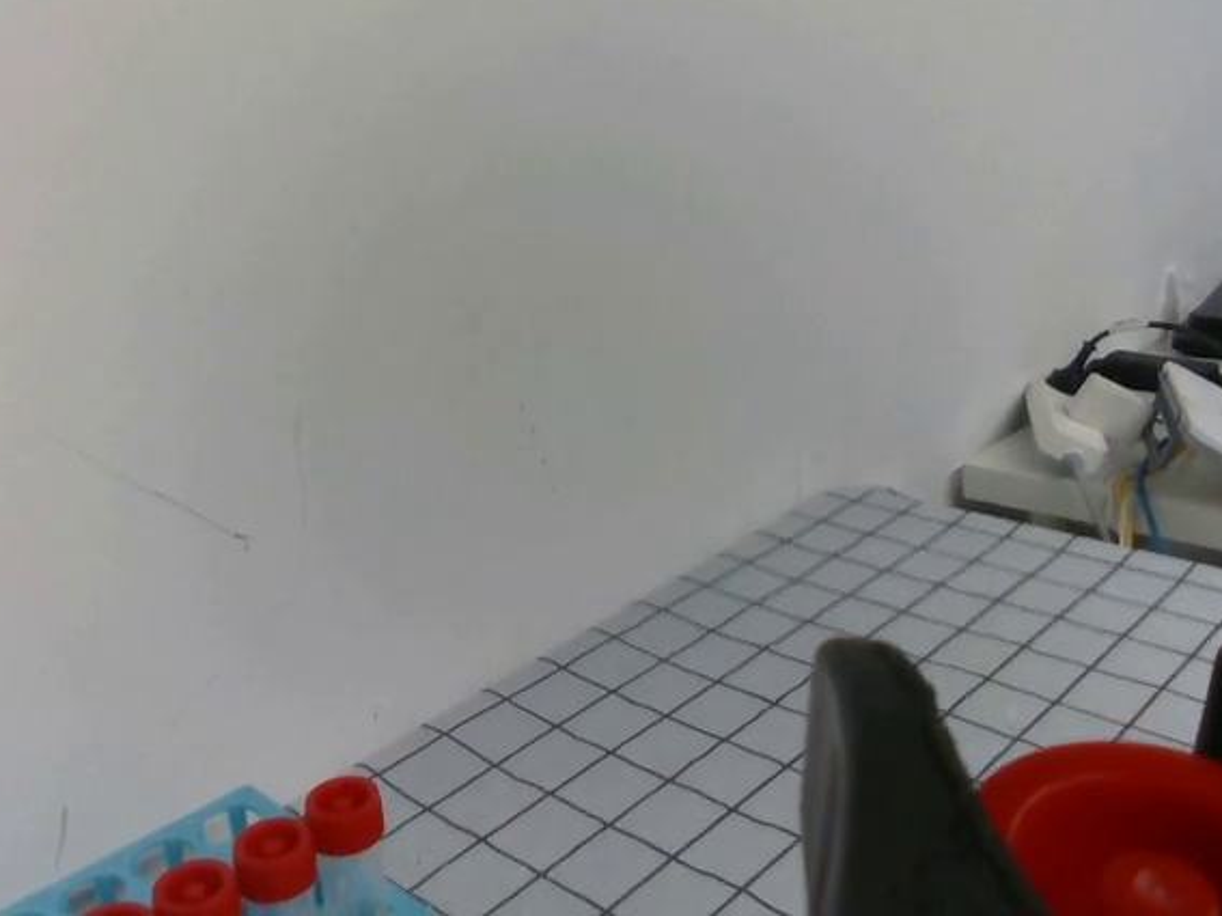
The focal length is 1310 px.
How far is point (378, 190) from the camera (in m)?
0.635
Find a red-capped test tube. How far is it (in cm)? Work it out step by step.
Position in the image: (343, 809)
Edge pixels: (317, 848), (379, 844)
Apparent size = sqrt((379 - 317)**2 + (848 - 844)**2) = 62 px
Real size ~ 2.3 cm
Distance = focal length * real size / apparent size = 1310 * 2.3 / 62 = 48.6 cm
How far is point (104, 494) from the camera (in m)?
0.560
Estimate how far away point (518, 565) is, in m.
0.762
